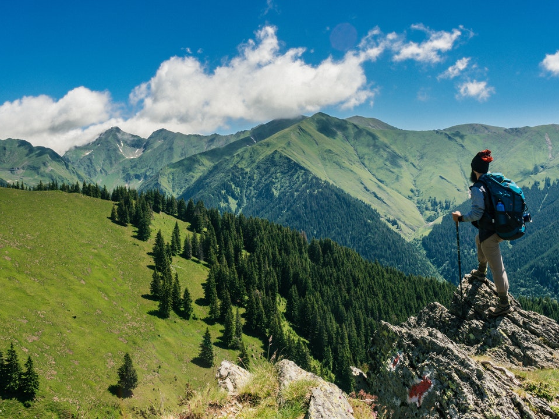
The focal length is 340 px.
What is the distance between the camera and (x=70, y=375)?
187 ft

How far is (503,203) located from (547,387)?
516cm

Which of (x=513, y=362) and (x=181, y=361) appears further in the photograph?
(x=181, y=361)

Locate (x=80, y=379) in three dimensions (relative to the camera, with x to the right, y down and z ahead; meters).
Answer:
(-33.10, 28.23, 56.91)

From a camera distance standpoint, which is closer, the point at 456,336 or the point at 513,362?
the point at 513,362

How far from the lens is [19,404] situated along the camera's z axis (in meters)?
48.1

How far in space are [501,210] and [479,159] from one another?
1.96 meters

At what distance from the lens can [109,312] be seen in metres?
79.3

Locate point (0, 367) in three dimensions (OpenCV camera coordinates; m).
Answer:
(-39.48, 22.38, 48.64)

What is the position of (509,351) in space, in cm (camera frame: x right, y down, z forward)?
(787, 487, 1146)

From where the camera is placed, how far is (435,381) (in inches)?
318

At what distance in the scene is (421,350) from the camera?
9.10m

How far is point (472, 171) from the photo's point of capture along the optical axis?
451 inches

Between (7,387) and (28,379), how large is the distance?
268 cm

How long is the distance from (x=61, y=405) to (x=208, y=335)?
33.2m

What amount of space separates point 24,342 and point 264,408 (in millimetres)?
69146

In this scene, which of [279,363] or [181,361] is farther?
[181,361]

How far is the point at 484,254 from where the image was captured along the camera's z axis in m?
11.7

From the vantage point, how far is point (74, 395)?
5332cm

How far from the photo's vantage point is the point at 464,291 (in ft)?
47.4

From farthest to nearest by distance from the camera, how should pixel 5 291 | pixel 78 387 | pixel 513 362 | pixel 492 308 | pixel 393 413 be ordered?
1. pixel 5 291
2. pixel 78 387
3. pixel 492 308
4. pixel 513 362
5. pixel 393 413

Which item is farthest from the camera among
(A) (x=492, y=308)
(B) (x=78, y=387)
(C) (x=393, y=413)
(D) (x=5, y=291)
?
(D) (x=5, y=291)

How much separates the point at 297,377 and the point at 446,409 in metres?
3.43
